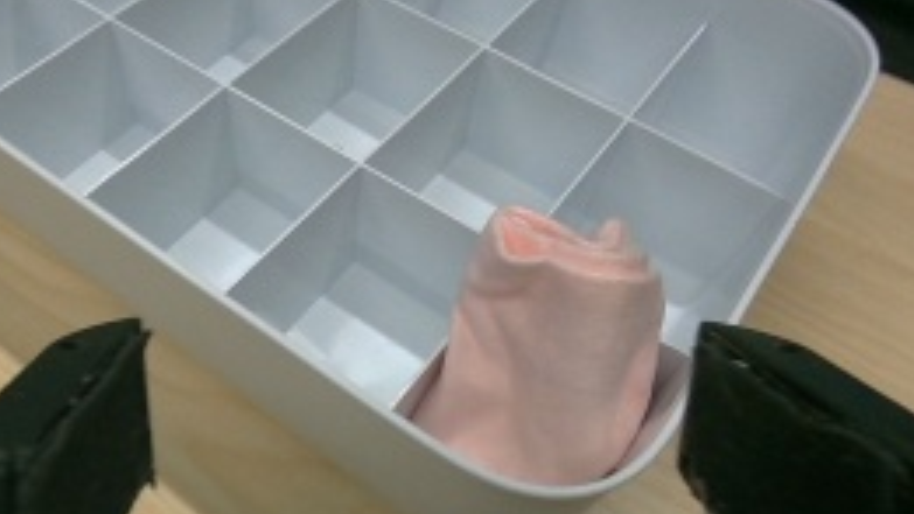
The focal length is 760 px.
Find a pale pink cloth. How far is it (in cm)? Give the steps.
Location: (534, 403)
Edges: (456, 309), (650, 381)
Apparent size = sqrt((650 - 456)^2 + (381 - 309)^2) = 207 px
Real size ≈ 5.5 cm
Distance = focal length * real size / apparent size = 760 * 5.5 / 207 = 20.2 cm
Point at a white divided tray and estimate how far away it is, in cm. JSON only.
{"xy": [250, 85], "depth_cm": 28.7}
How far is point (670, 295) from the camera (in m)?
0.307
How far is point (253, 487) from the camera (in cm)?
25.5
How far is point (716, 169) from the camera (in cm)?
26.9
